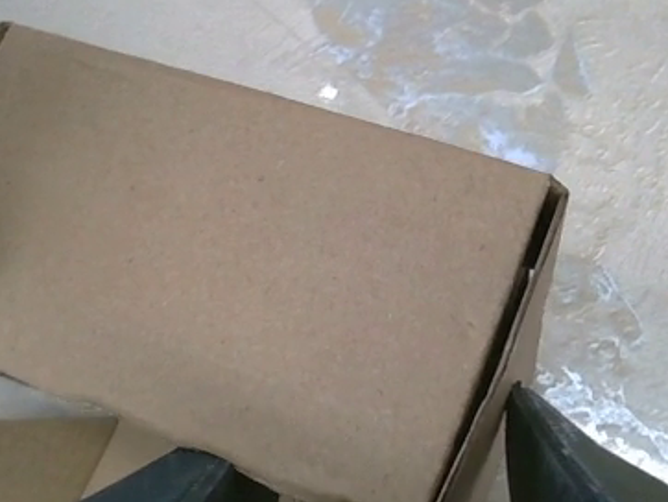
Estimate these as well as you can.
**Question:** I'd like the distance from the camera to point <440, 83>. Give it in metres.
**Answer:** 0.235 metres

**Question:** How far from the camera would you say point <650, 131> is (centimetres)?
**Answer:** 21.2 centimetres

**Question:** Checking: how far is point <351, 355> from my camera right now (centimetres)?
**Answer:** 10.3 centimetres

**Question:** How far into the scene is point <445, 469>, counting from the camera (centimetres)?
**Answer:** 9.5 centimetres

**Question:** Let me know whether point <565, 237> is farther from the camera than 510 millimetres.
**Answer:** no

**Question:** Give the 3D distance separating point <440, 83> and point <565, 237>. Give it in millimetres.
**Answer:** 66 millimetres

